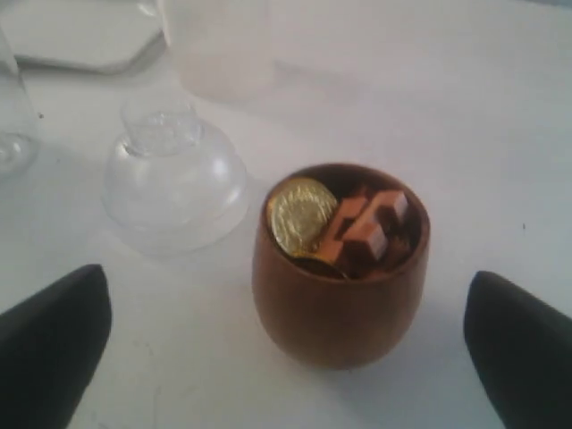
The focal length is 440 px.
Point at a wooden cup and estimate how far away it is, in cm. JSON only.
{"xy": [336, 323], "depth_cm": 16.2}
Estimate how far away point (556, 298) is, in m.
0.227
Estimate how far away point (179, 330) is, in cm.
22.0
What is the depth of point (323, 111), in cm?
36.4
